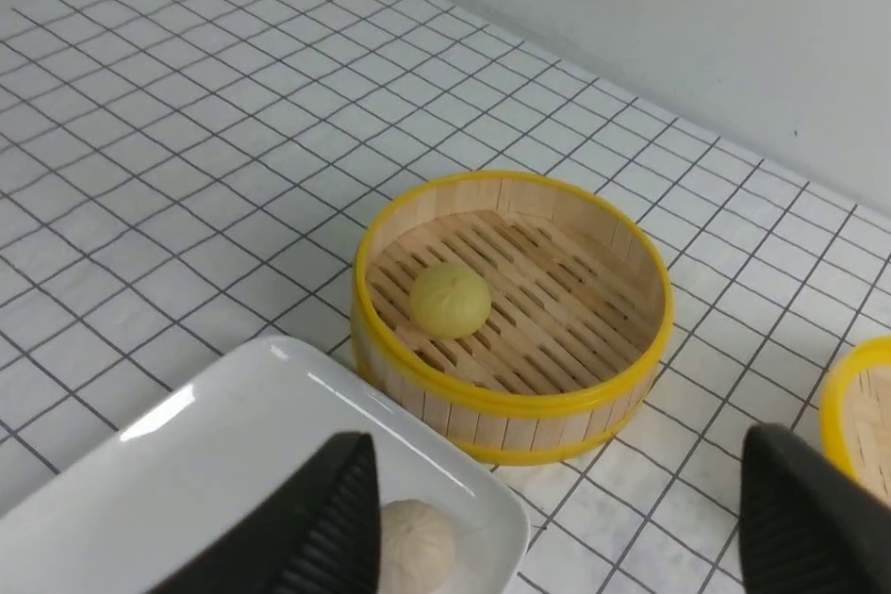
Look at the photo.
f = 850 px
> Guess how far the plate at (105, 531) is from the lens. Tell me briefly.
The distance from the camera to the plate at (105, 531) is 48.0 centimetres.
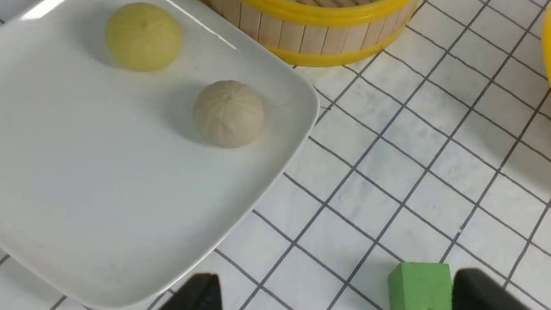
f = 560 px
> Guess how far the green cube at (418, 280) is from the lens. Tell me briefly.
The distance from the camera to the green cube at (418, 280) is 37.8 centimetres.
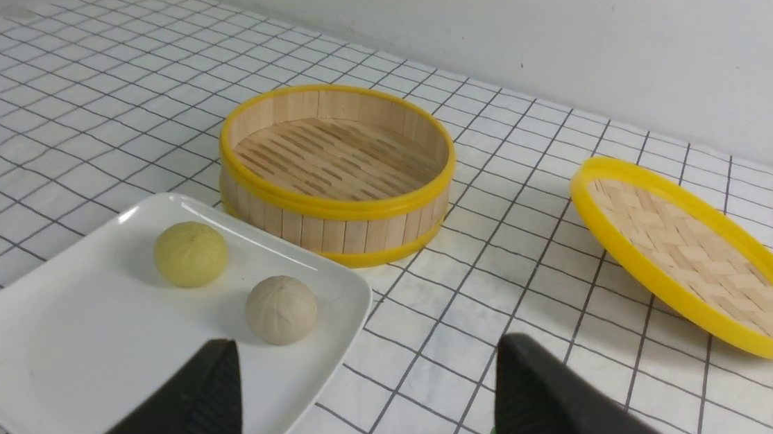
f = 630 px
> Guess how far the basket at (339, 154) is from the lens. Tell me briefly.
The distance from the camera to the basket at (339, 154) is 64.1 centimetres.
